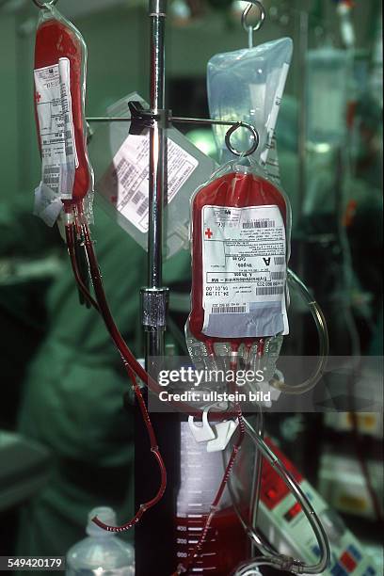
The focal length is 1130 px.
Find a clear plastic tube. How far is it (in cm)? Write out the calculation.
Pixel: (307, 510)
Endpoints: (245, 418), (297, 572)
Span in the image = √((297 - 245)² + (572 - 418)²) = 163 px
Actual span ≈ 17.2 cm
Distance from the camera = focal length × actual span / span in the image = 1130 × 17.2 / 163 = 119.2 cm
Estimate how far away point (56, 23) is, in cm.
112.9
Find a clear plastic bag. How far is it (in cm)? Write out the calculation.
Pixel: (133, 178)
Endpoints: (108, 108), (187, 248)
Span in the image = √((187 - 108)² + (248 - 108)²) = 161 px
Actual span ≈ 17.1 cm
Distance from the camera = focal length × actual span / span in the image = 1130 × 17.1 / 161 = 120.0 cm
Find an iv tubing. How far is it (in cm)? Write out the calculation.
Pixel: (125, 359)
Endpoints: (69, 215), (151, 505)
Span in the image = √((151 - 69)² + (505 - 215)²) = 301 px
Actual span ≈ 31.3 cm
Distance from the camera = focal length × actual span / span in the image = 1130 × 31.3 / 301 = 117.5 cm
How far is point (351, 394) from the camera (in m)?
1.262
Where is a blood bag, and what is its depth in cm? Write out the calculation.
Pixel: (60, 114)
Endpoints: (53, 7), (53, 223)
Span in the image = 223 - 7 = 216 px
Actual span ≈ 21.7 cm
Distance from the camera = focal length × actual span / span in the image = 1130 × 21.7 / 216 = 113.5 cm
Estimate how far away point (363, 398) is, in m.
1.280
